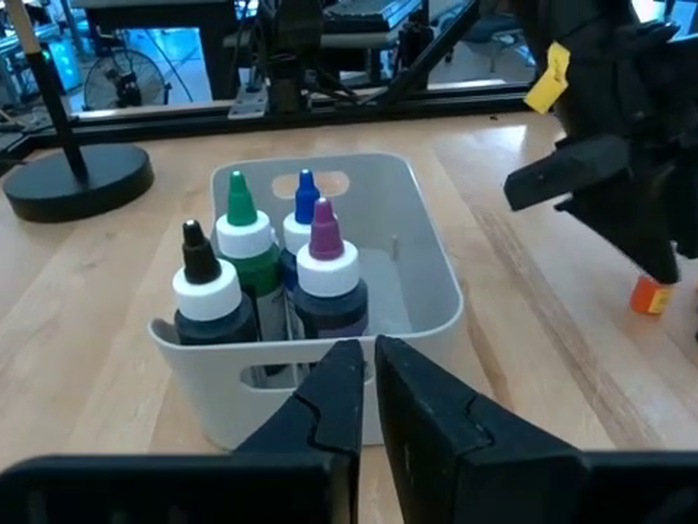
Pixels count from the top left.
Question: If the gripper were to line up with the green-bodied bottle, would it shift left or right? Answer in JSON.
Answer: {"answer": "left"}

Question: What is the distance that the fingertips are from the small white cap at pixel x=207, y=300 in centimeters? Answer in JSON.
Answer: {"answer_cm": 10.6}

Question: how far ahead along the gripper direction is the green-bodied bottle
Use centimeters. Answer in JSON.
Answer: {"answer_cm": 13.2}

